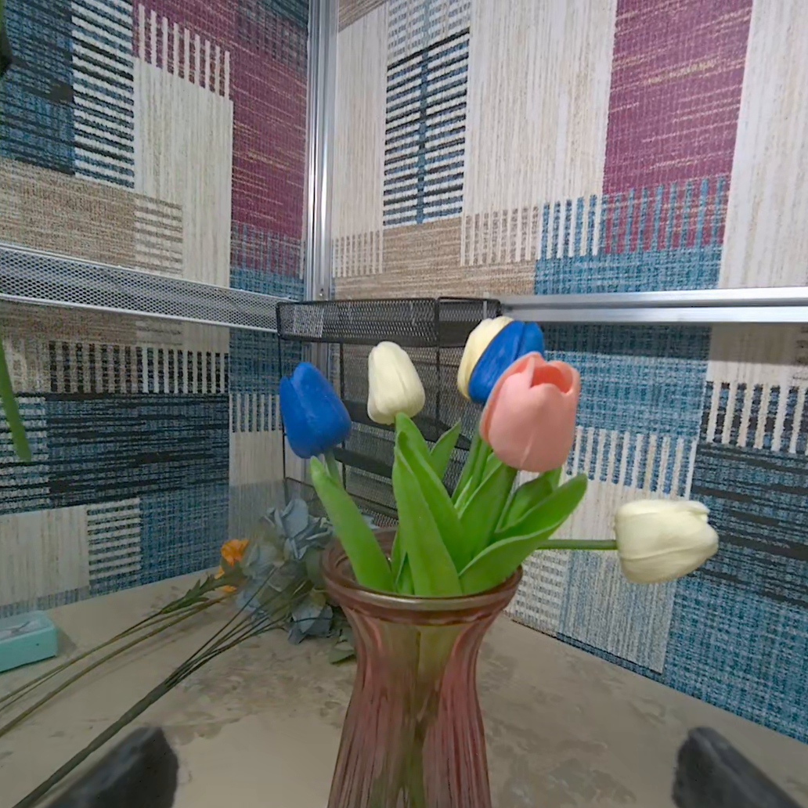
Q1. Dragging the mouse pointer from the pink tulip at column 534, row 399 to the white tulip at column 664, row 533 in this image, which way would it move, left or right?
A1. right

Q2. If we want the blue tulip at column 315, row 416 and the pink tulip at column 534, row 399 less likely to touch, which way should the blue tulip at column 315, row 416 be nudged sideways in the picture, left or right?
A2. left

Q3. From the camera's angle, does the blue tulip at column 315, row 416 head right if it's pushed at the white tulip at column 664, row 533?
A3. yes

Q4. If the only one of the blue tulip at column 315, row 416 and the pink tulip at column 534, row 399 left unmoved is the one nearest the lens, is the pink tulip at column 534, row 399 left unmoved?
A4. yes

Q5. If this were one lens of a stereo pair, which would show the larger disparity between left and right images: the blue tulip at column 315, row 416 or the pink tulip at column 534, row 399?
A5. the pink tulip

Q6. Calling sorted(objects, key=lambda o: o.y) on pixel coordinates with y pointing down, which is last, the white tulip at column 664, row 533 or the pink tulip at column 534, row 399?
A6. the white tulip

